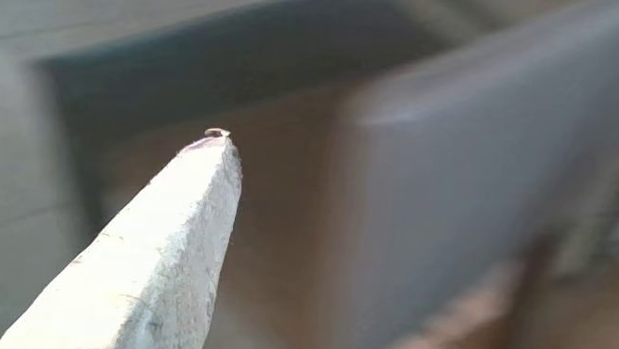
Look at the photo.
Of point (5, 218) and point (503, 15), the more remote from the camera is point (503, 15).
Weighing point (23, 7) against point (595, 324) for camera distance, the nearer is point (595, 324).
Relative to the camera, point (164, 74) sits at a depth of 60.6 cm.
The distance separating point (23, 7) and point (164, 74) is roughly 127.9 cm.
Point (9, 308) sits 107.0 cm from the camera.
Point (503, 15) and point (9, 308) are 140.0 cm apart.
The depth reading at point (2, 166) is 129.0 cm.
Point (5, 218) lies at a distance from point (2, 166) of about 13.9 cm.
